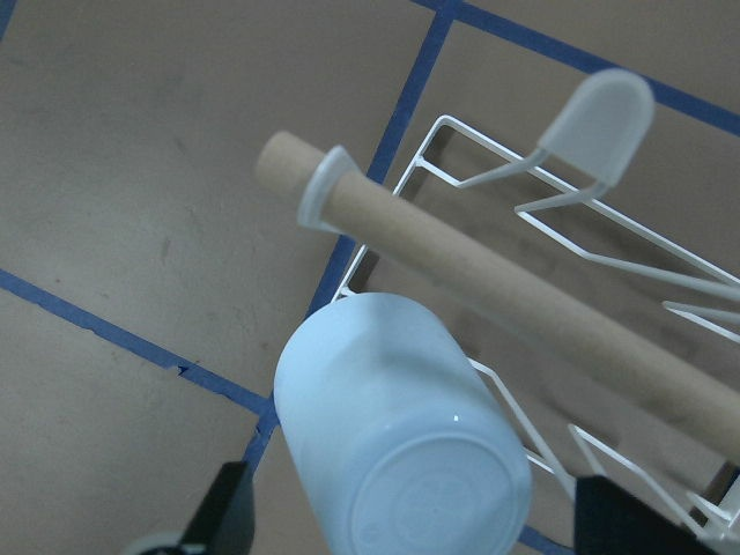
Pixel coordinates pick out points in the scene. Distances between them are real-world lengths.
the point at x=54, y=223 → the point at x=579, y=264 length:
295 millimetres.
the point at x=493, y=508 vs the point at x=579, y=264 closest:
The point at x=493, y=508.
the point at x=564, y=79 camera distance:
278 millimetres.
